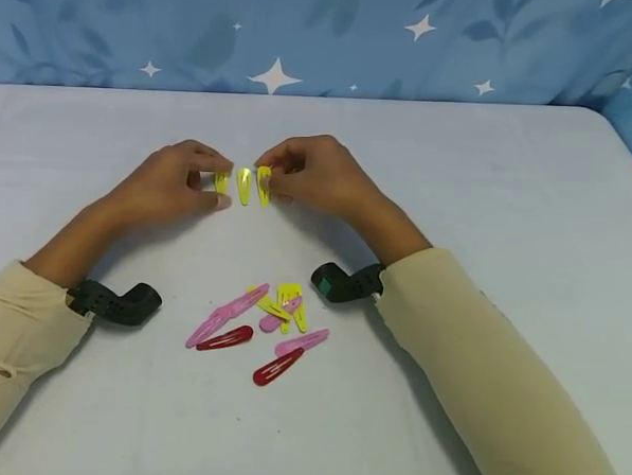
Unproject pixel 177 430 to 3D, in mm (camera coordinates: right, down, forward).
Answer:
(-99, 153, 354)

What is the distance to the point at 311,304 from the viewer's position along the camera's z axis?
437 mm

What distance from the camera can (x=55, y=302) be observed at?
0.325 meters

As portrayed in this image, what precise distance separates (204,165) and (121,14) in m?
0.199

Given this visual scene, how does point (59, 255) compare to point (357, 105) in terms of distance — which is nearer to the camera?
point (59, 255)

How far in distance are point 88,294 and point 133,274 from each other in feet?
0.210

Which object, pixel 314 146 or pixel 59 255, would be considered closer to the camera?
pixel 59 255

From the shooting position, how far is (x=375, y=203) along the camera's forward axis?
41.7cm

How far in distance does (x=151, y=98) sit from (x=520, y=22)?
0.410 m

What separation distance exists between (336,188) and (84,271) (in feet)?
0.713

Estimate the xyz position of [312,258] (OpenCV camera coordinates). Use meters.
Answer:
(-0.004, 0.021, 0.469)

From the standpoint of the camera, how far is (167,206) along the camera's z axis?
0.402m

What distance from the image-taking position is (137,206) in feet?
1.258

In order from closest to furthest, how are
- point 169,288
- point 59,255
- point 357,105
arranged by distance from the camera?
point 59,255
point 169,288
point 357,105

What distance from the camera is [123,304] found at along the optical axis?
14.37 inches

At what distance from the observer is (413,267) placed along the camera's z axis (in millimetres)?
380

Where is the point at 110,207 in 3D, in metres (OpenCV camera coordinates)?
(-0.161, -0.025, 0.372)

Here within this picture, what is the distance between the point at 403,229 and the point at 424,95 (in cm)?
29.6

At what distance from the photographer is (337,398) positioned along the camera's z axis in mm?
398

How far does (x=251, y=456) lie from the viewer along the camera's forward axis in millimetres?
356

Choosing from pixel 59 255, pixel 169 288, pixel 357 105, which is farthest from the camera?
pixel 357 105

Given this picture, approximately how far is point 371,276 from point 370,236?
0.035 m
